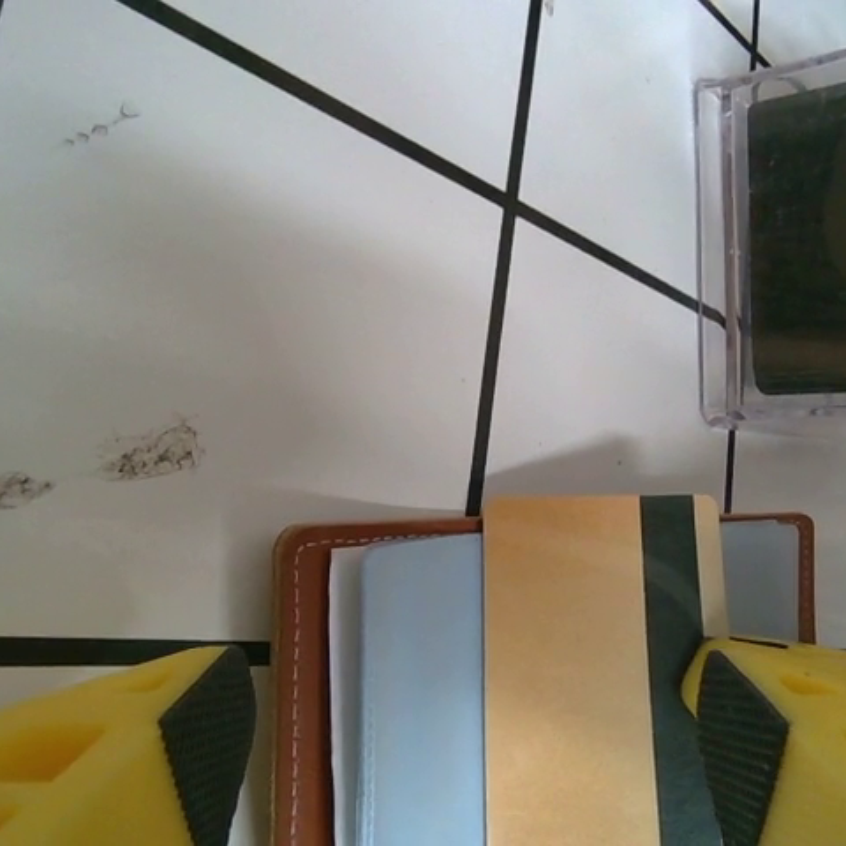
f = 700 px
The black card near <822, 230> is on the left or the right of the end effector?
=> Right
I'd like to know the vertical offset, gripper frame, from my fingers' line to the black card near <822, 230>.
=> 0.035 m up
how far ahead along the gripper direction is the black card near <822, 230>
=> About 0.133 m
